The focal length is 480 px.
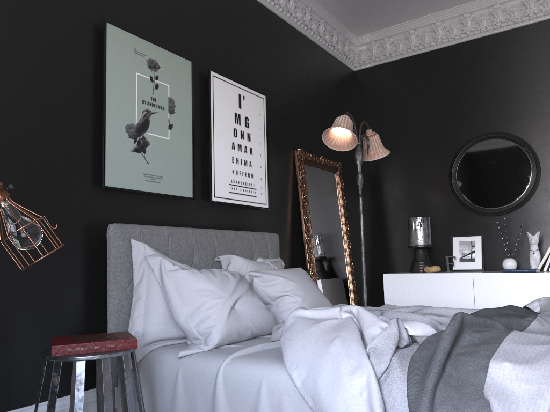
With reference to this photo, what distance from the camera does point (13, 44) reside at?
256cm

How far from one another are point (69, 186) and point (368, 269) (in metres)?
4.09

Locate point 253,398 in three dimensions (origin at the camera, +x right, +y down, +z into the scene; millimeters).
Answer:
(-96, 833, 2161)

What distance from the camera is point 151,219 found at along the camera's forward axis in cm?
326

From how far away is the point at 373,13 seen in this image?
5.58 m

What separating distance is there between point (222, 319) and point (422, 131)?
4.05 metres

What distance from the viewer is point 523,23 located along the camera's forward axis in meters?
5.14

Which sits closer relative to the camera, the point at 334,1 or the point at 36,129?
the point at 36,129

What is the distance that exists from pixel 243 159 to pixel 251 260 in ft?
3.11

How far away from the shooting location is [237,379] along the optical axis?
2.23 m

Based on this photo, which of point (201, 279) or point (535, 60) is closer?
point (201, 279)

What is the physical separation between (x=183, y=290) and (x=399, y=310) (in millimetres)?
1327

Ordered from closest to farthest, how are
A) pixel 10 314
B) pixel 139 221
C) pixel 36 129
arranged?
pixel 10 314
pixel 36 129
pixel 139 221

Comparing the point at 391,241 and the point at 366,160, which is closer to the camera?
the point at 366,160

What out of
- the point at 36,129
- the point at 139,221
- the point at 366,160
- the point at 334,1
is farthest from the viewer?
the point at 334,1

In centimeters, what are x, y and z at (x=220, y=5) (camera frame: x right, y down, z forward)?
(-46, -179, 406)

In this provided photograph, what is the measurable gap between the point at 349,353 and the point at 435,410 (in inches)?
17.9

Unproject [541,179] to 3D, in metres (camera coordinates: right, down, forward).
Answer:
(2.78, -0.37, 4.97)

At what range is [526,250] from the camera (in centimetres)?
500

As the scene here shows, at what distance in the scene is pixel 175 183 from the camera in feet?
11.2

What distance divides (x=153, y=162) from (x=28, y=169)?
851mm

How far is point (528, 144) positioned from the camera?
198 inches

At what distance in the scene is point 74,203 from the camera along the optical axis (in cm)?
279
